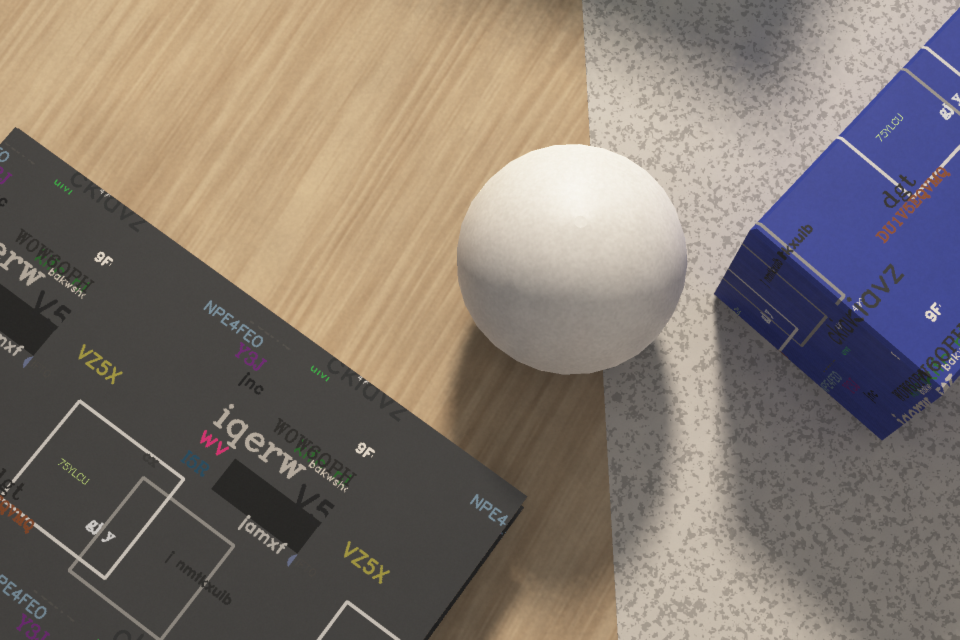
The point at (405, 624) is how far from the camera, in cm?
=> 28.5 cm.
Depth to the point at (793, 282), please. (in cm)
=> 28.2 cm.
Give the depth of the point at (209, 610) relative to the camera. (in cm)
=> 28.5 cm.
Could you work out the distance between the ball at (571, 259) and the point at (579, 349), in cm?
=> 1.8 cm.
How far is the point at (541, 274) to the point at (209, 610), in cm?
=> 8.5 cm.
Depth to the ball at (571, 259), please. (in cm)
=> 27.4 cm.
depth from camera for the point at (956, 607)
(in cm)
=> 30.1 cm.
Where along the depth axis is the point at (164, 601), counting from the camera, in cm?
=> 28.5 cm.
